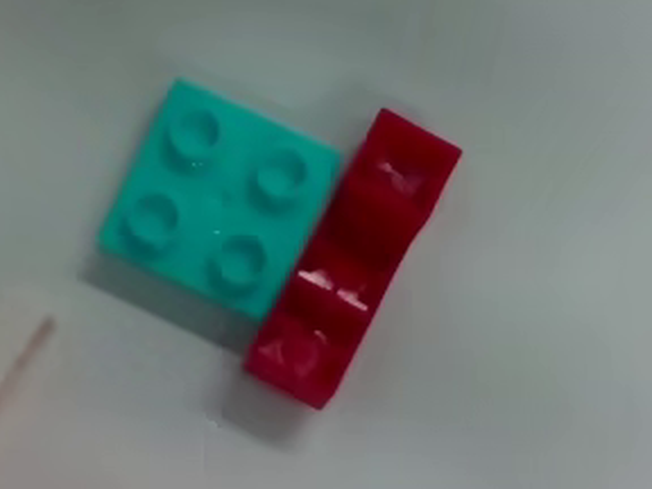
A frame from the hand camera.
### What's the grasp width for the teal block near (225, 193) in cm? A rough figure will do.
~3 cm

